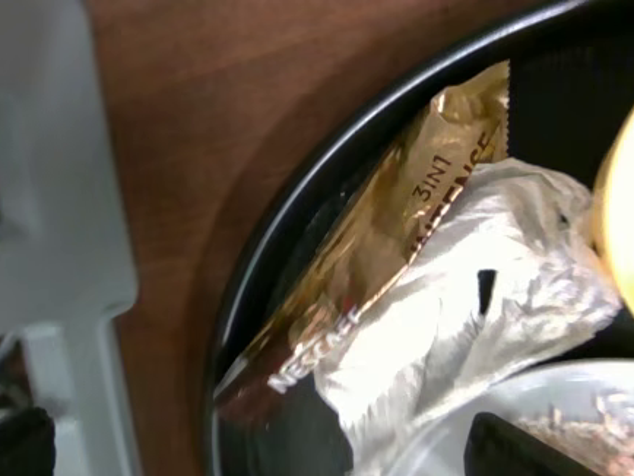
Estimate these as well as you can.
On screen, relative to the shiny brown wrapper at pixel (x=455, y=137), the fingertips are lower.
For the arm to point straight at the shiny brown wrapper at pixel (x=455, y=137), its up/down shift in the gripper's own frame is 4 cm up.
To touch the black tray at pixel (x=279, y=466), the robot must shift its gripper 1 cm to the right, 11 cm down and 9 cm forward.
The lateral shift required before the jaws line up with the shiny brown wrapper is 7 cm to the right.
